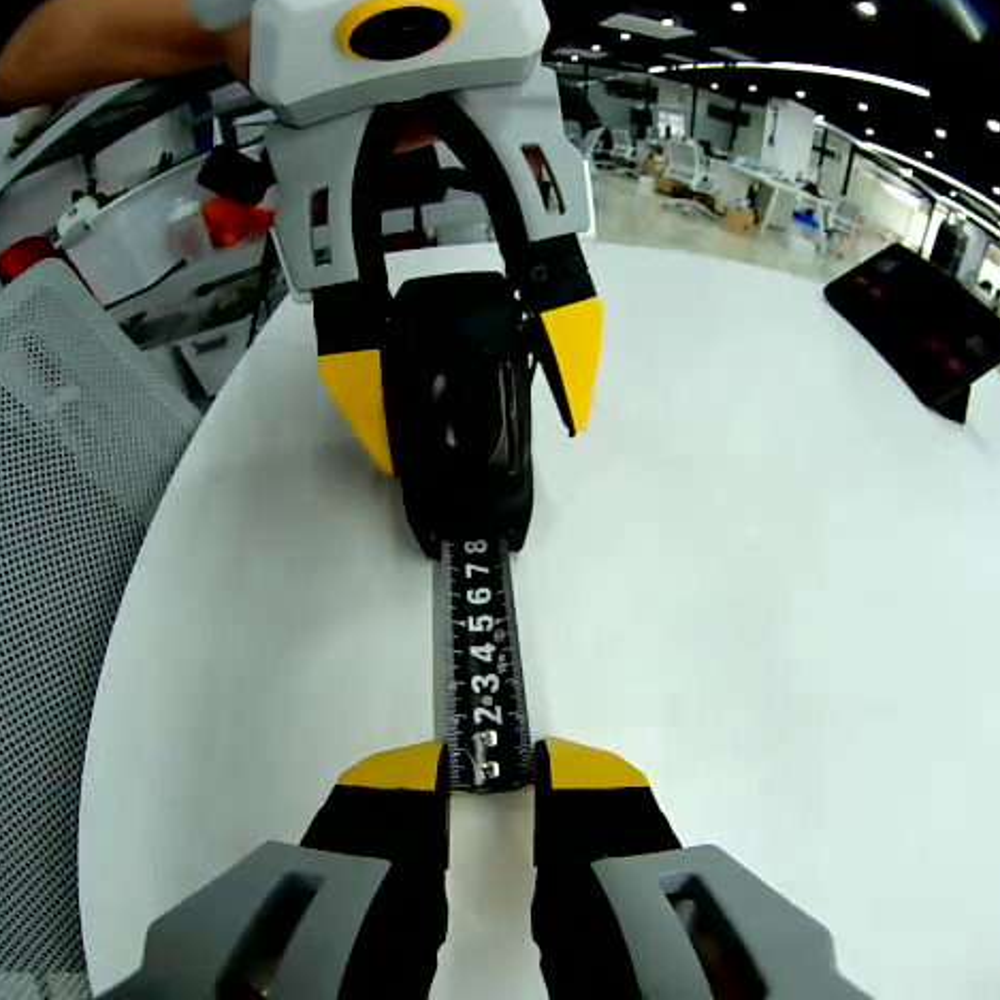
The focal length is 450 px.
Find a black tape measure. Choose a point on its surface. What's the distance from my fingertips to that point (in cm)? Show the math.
Where the fingertips would meet: at (508, 723), depth: about 12.5 cm
Black tape measure: at (485, 728), depth: about 11.8 cm
Ahead = object depth - fingertip depth = 11.8 - 12.5 = -0.7 cm
Right of the fingertips: about -0.7 cm
Down from the fingertips: about -0.3 cm
Total distance = sqrt(ahead^2 + right^2 + down^2) = sqrt((-0.7)^2 + (-0.7)^2 + (-0.3)^2) = 1.0 cm
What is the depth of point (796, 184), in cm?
246.9
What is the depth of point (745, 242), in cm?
252.0
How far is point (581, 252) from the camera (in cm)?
12.3
